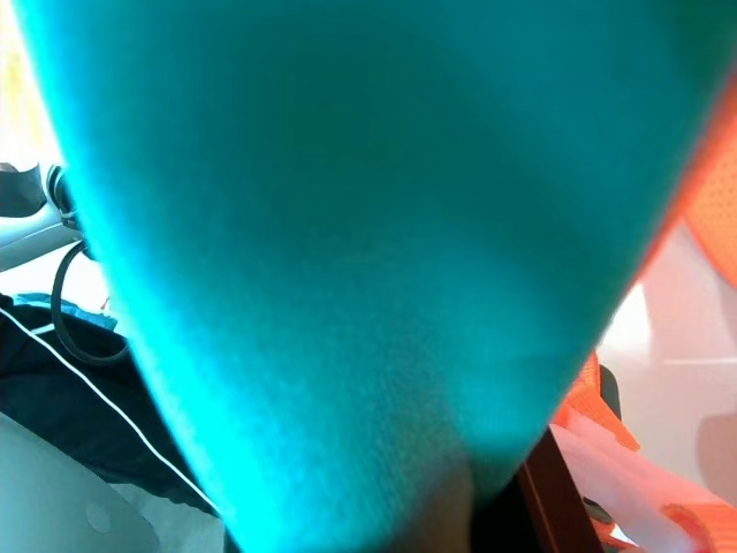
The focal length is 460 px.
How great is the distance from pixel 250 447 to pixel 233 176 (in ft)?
0.11

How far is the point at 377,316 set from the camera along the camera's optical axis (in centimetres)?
5.6

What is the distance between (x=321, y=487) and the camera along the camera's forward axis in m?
0.06

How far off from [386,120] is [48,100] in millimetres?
40

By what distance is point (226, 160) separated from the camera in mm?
53

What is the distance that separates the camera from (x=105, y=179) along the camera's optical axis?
0.05 metres

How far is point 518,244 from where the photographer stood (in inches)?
2.49

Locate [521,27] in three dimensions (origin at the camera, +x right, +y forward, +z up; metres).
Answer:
(0.022, 0.063, 0.035)

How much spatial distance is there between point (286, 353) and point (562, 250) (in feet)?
0.14

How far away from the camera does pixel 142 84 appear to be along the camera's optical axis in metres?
0.05

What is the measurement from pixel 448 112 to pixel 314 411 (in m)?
0.04

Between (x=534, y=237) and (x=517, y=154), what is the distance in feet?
0.04

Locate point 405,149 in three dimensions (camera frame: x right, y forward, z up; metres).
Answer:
(0.006, 0.059, 0.016)

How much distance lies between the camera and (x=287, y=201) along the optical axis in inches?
2.11

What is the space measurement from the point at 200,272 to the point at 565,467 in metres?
0.06

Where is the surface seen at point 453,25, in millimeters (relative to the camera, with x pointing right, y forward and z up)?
(12, 60, 33)

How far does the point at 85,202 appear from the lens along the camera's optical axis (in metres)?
0.05

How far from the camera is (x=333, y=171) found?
55 mm
